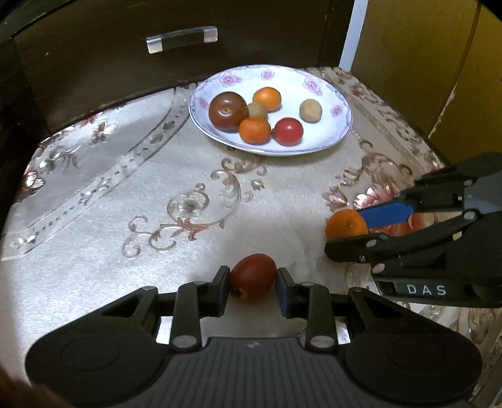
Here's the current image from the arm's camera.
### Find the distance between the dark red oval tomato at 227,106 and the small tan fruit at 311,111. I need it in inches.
about 3.8 inches

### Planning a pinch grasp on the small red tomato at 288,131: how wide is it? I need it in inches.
about 1.1 inches

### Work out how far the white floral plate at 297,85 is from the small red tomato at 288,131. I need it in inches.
about 4.7 inches

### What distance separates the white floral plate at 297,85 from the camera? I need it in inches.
about 11.0 inches

